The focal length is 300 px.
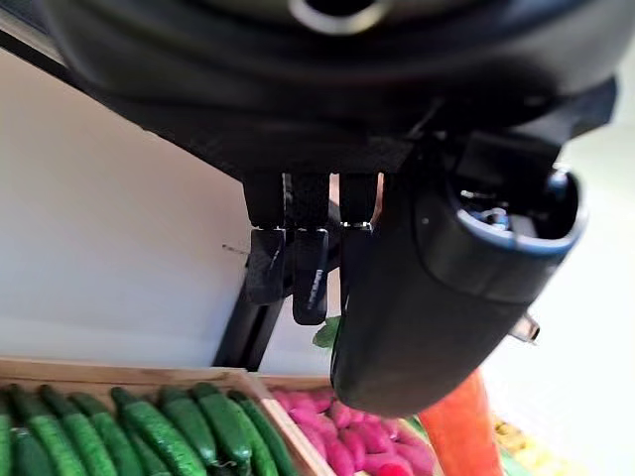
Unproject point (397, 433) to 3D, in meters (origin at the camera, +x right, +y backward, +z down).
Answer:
(0.151, -0.705, 0.424)

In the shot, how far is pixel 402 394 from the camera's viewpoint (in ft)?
0.274

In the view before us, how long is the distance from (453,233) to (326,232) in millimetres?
99

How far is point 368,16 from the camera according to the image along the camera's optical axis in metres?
0.039

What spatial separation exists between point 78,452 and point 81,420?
0.046 m

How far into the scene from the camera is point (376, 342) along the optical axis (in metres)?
0.074

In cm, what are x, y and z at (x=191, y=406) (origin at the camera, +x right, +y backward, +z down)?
(-22.0, -47.5, 24.3)

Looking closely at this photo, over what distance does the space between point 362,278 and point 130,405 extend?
0.510m

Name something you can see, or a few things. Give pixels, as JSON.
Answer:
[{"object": "carrot", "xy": [462, 430]}]

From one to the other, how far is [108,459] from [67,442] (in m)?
0.052

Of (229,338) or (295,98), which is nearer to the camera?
(295,98)

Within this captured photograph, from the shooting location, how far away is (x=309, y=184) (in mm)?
135

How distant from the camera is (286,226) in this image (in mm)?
147

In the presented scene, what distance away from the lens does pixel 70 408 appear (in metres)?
0.399

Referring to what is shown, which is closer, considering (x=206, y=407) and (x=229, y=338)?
(x=206, y=407)

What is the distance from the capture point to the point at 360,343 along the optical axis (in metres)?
0.079

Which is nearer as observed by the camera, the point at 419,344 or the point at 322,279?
the point at 419,344

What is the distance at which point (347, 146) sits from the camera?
64 millimetres
